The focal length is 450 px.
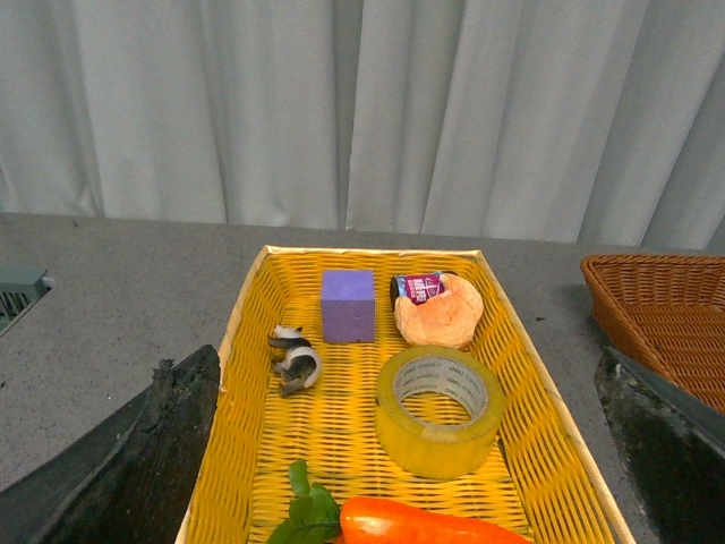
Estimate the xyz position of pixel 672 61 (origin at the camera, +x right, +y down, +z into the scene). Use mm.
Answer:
(422, -296, 609)

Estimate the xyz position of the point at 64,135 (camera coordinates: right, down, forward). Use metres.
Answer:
(-0.446, -0.216, 0.670)

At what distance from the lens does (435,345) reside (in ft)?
1.406

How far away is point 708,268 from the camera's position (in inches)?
23.01

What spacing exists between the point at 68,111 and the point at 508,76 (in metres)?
0.629

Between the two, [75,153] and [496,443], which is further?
[75,153]

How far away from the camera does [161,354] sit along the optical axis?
0.480 m

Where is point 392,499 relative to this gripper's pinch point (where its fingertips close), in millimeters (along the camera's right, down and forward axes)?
(13, 153, 251)

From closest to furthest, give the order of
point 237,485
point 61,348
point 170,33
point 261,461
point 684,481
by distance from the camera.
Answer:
point 684,481 → point 237,485 → point 261,461 → point 61,348 → point 170,33

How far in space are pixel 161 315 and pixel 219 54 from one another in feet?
1.195

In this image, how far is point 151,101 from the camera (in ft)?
2.058

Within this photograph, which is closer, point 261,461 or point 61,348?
point 261,461

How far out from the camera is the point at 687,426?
0.244ft

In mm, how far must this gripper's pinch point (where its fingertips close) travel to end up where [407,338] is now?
380

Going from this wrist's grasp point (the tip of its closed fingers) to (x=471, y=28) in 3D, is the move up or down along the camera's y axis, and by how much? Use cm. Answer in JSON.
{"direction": "up", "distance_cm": 32.9}

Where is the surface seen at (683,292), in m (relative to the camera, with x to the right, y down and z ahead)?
(0.424, 0.018, 0.591)

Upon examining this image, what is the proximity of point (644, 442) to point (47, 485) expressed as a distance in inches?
3.89

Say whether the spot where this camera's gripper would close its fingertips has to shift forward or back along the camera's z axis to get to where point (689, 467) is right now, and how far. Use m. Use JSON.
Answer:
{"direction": "back", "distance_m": 0.027}

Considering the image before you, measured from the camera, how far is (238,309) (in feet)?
1.457

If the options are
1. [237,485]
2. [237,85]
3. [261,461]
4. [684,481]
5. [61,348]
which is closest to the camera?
[684,481]

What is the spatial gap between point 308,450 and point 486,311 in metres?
0.244

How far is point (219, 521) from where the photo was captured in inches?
11.58

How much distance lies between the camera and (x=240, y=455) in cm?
35.1

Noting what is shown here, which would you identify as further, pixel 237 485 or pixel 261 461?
pixel 261 461

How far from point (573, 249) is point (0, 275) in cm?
82.0

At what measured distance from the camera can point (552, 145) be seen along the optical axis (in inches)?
25.82

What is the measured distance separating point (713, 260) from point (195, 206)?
2.429ft
